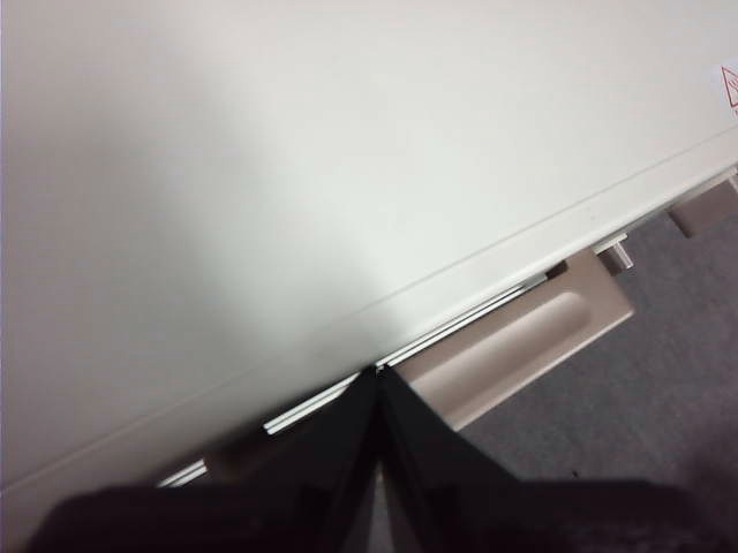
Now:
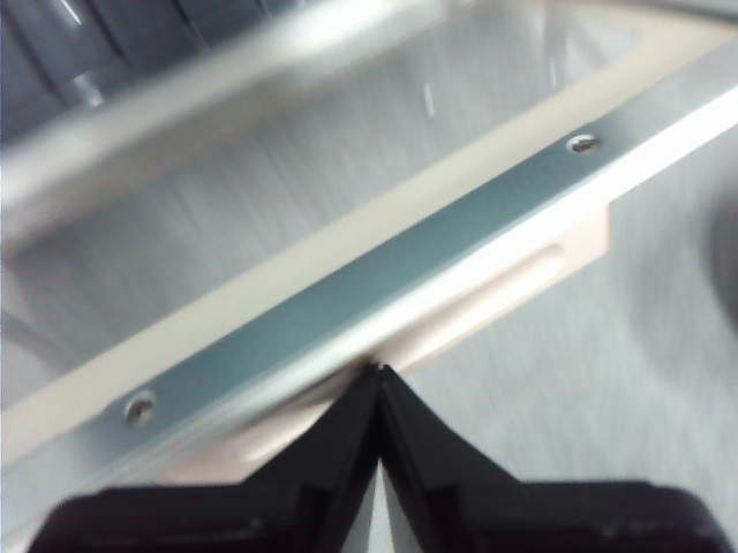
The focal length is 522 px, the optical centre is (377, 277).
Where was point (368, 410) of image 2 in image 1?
on the gripper
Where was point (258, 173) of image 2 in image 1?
hidden
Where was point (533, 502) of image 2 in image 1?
on the gripper
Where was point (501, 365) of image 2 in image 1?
out of view
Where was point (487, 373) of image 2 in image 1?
out of view
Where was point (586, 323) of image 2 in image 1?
out of view
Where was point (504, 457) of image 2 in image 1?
out of view
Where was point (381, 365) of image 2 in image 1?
on the gripper
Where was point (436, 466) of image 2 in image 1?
on the gripper
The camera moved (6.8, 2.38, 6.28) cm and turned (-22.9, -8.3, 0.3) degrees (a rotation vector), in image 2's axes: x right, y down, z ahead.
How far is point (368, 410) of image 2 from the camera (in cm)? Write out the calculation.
Match in image 1: it moves with the camera, so can't triangulate
Estimated depth ≈ 10.5 cm
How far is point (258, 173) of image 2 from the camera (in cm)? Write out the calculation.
Match in image 1: hidden, so can't triangulate
Estimated depth ≈ 27.0 cm
